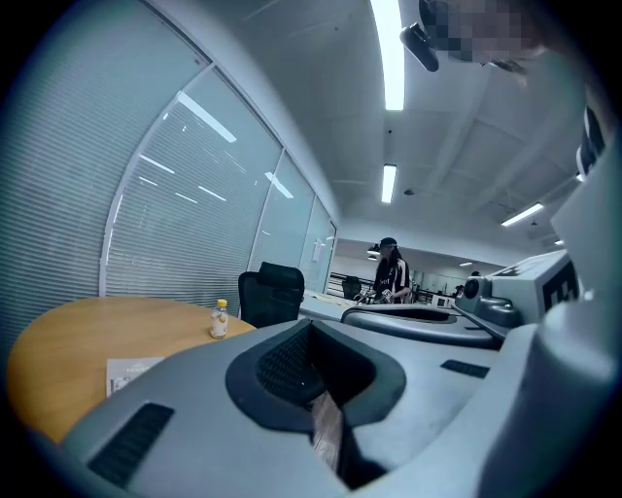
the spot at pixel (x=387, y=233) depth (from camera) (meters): 3.88
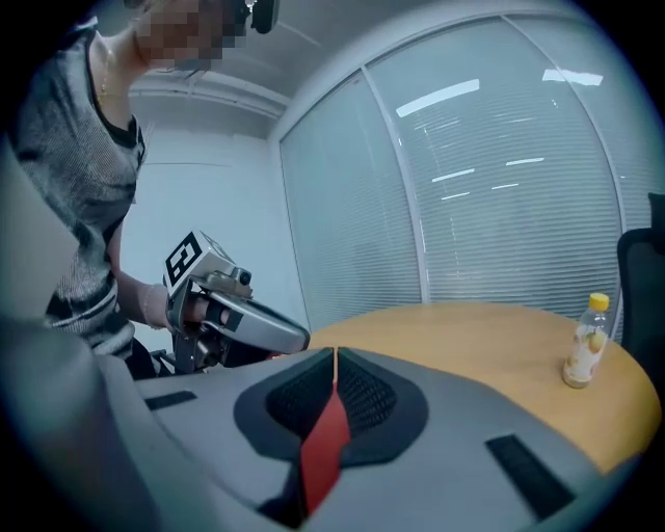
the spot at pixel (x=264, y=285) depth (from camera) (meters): 1.34
